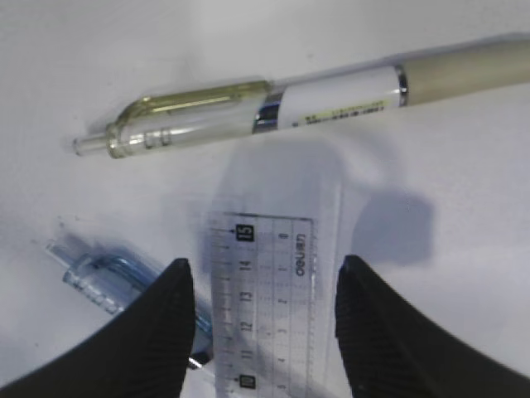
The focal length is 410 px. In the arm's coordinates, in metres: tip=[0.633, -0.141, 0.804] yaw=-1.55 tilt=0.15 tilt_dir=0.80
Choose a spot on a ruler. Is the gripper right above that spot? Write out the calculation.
Ruler: pixel (269, 307)
Going straight down, the gripper lands at: (262, 268)
Offset right in the picture ≈ 0.003 m
Offset up in the picture ≈ -0.010 m
Picture right, in the arm's axes = (cos(yaw), sin(yaw)) = (cos(-1.55), sin(-1.55)) = (0.021, -1.000)
Picture up, in the arm's axes = (-sin(yaw), cos(yaw)) = (1.000, 0.021)
Move = offset right · picture right + offset up · picture up = 0.003 · (0.021, -1.000) + (-0.010) · (1.000, 0.021) = (-0.010, -0.003) m
New position = tip + move = (0.633, -0.141) + (-0.010, -0.003) = (0.623, -0.144) m
Length of the move = √((-0.010)² + (-0.003)²) = 0.010 m
Lined up (within 0.02 m)? 0.010 < 0.02, so yes
